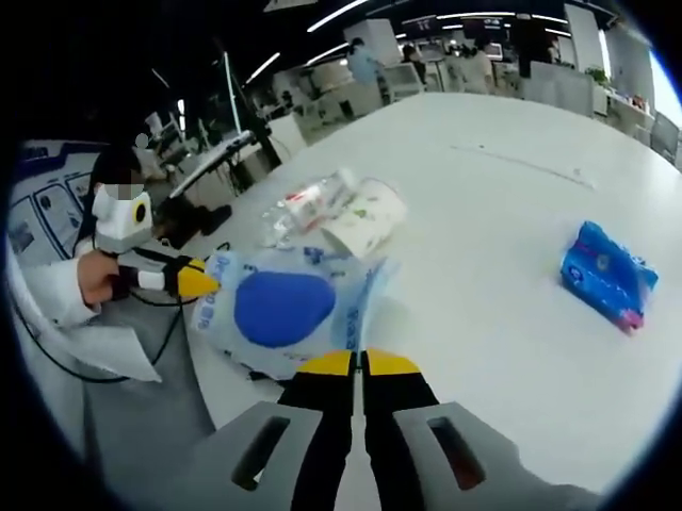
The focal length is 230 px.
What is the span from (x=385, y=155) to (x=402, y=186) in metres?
0.14

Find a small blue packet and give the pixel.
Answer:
[606, 274]

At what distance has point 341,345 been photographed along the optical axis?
0.500 feet

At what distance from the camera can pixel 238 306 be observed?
8.05 inches

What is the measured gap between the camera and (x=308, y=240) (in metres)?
0.32

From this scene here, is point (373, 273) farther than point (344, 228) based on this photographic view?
No

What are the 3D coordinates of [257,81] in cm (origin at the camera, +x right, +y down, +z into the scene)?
(-215.6, -379.1, 372.0)

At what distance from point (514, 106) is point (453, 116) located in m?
0.27

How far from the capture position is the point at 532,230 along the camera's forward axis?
0.652 ft

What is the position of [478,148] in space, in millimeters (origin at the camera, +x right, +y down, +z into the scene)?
(243, -193, 354)

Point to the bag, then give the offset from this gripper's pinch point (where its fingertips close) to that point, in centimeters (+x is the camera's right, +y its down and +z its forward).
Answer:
(283, 308), offset (-7.2, -0.3, 6.0)

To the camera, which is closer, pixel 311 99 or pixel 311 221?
pixel 311 221

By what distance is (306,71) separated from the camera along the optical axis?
3923 mm

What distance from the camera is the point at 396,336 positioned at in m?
0.18

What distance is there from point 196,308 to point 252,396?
118 millimetres

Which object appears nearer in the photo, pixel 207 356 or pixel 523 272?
pixel 523 272

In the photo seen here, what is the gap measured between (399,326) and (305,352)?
8.4 cm

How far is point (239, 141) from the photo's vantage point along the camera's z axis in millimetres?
472

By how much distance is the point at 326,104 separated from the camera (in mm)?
4139
